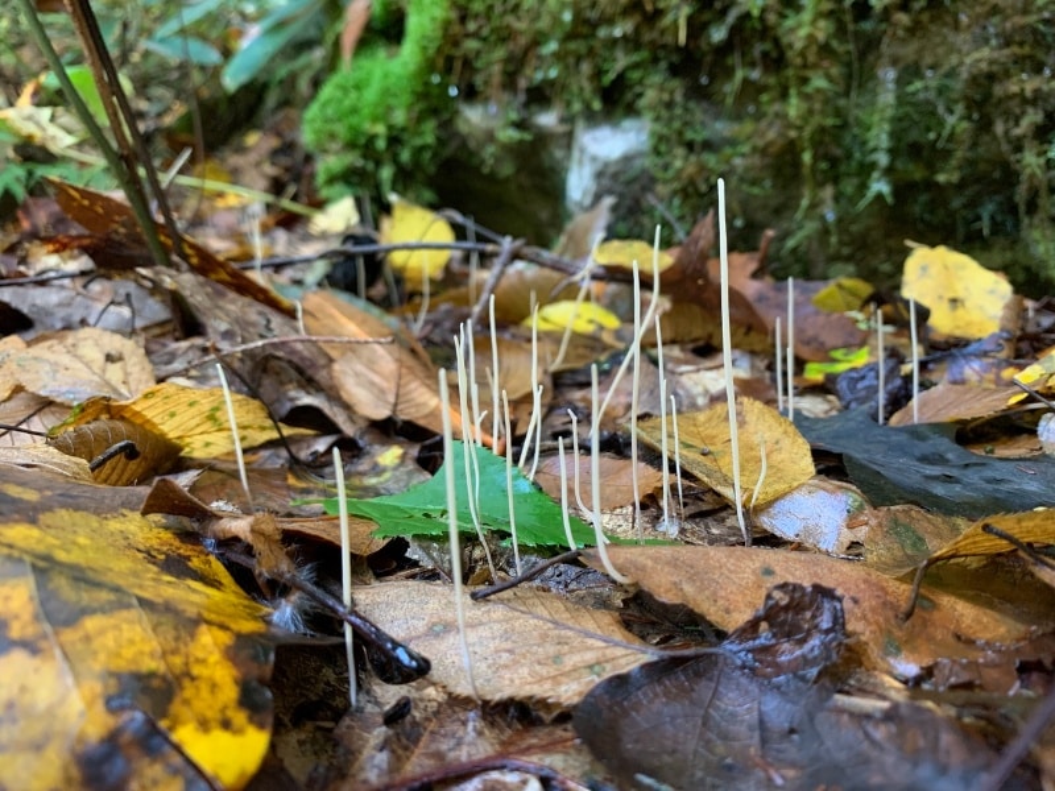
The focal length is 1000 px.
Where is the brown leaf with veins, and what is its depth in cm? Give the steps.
Position in the image: (507, 640)
Opposite edges: (356, 608), (644, 661)
Size in the image = sqrt((644 - 356)**2 + (661 - 608)**2) = 293 px
Real size ~ 5.2 cm
Distance = focal length * real size / size in the image = 1000 * 5.2 / 293 = 17.7 cm
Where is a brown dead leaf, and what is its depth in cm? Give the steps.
Position in the image: (857, 587)
Opposite edges: (588, 551), (1024, 634)
Size in the image = sqrt((1024 - 588)**2 + (634 - 551)**2) = 444 px
Real size ~ 7.9 cm
Distance = focal length * real size / size in the image = 1000 * 7.9 / 444 = 17.8 cm
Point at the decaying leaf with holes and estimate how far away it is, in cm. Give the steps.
Position in the image: (168, 425)
Opposite edges: (52, 440), (307, 433)
Size in the image = sqrt((307 - 52)**2 + (440 - 433)**2) = 255 px
Real size ~ 6.4 cm
Distance = focal length * real size / size in the image = 1000 * 6.4 / 255 = 25.1 cm
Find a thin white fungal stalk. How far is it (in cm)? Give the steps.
Position in the image: (731, 360)
Opposite edges: (720, 178), (744, 542)
Size in the image = sqrt((744 - 720)**2 + (542 - 178)**2) = 365 px
Real size ~ 6.9 cm
Distance = focal length * real size / size in the image = 1000 * 6.9 / 365 = 18.9 cm
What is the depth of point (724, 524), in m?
0.235
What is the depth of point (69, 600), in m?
0.155
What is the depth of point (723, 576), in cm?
18.4
